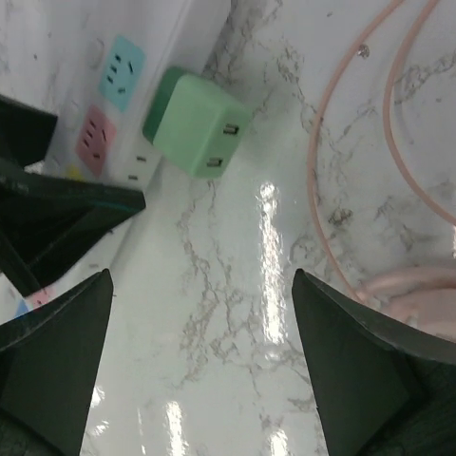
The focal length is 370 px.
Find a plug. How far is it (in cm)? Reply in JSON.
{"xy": [196, 123], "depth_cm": 17.4}
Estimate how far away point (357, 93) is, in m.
0.187
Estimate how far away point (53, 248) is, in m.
0.198
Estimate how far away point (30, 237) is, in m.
0.188
